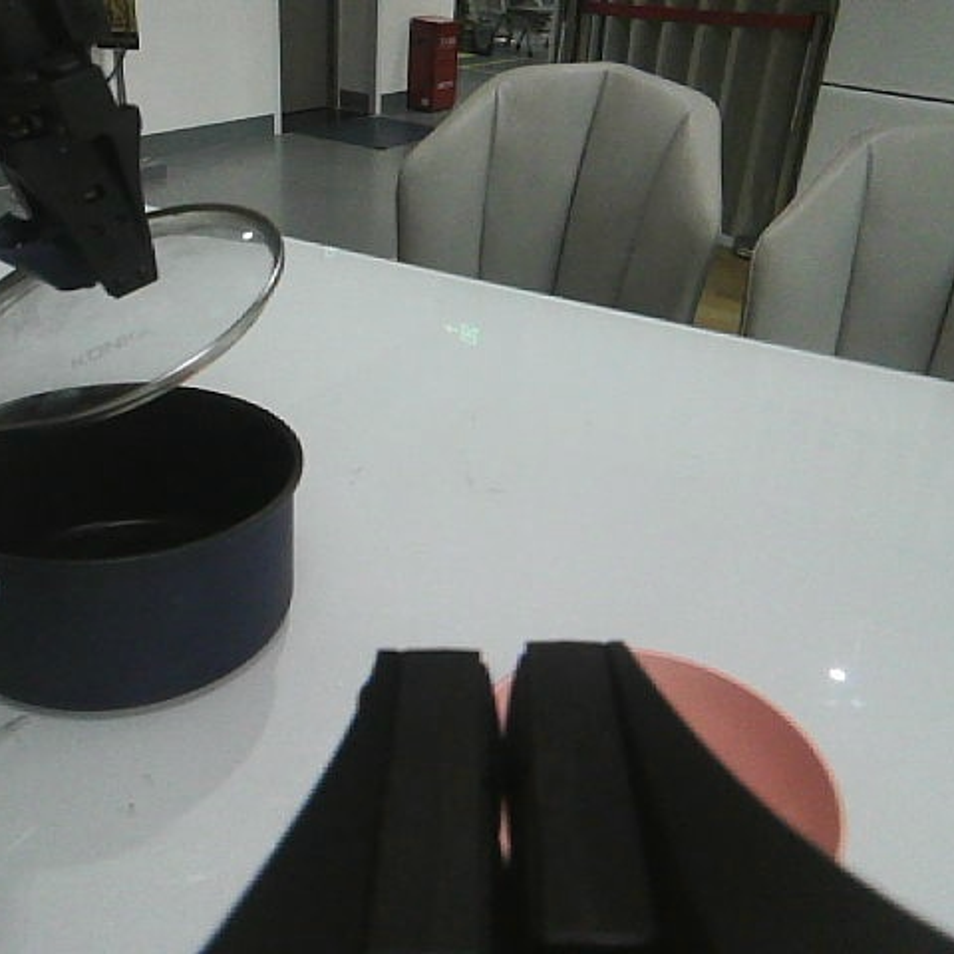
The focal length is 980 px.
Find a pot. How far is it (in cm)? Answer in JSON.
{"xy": [108, 565], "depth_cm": 38.6}
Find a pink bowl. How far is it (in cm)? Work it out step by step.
Location: (756, 740)
Edges: (672, 656), (844, 828)
Apparent size = sqrt((844 - 672)^2 + (828 - 656)^2) = 243 px
Physical size ≈ 9.4 cm
Depth = focal length * physical size / apparent size = 980 * 9.4 / 243 = 37.9 cm
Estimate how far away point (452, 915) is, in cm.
7.1
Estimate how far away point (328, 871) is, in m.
0.07
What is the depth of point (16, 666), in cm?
41.6
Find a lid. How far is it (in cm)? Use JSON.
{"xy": [32, 356], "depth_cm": 44.5}
